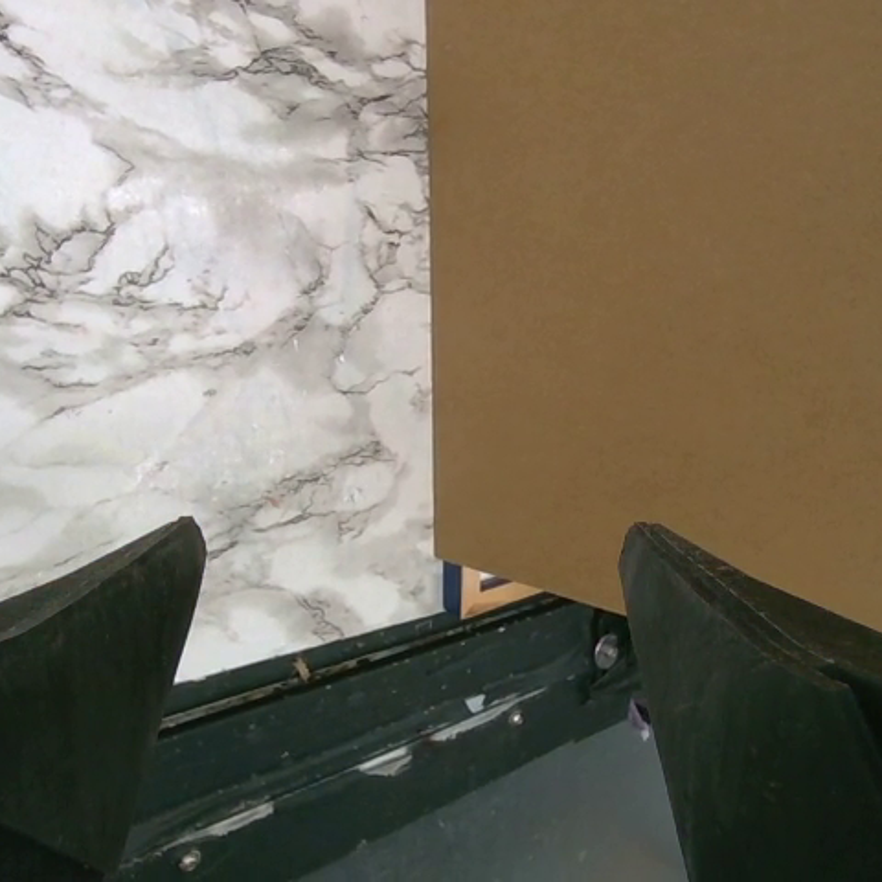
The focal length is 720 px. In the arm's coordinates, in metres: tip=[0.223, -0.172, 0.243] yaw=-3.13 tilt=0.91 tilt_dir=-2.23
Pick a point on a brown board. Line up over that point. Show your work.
Brown board: at (732, 225)
Going straight down, the gripper lands at: (118, 410)
Error right in the image ≈ 0.203 m
Error up in the image ≈ 0.080 m
Image right, in the arm's axes = (cos(yaw), sin(yaw)) = (cos(-3.13), sin(-3.13)) = (-1.000, -0.012)
Image up, in the arm's axes = (-sin(yaw), cos(yaw)) = (0.012, -1.000)
Move = error right · image right + error up · image up = 0.203 · (-1.000, -0.012) + 0.080 · (0.012, -1.000) = (-0.202, -0.082) m
New position = tip + move = (0.223, -0.172) + (-0.202, -0.082) = (0.021, -0.254) m
Length of the move = √((-0.202)² + (-0.082)²) = 0.218 m
Lined up before the move (within 0.02 m)? 0.218 ≥ 0.02, so no
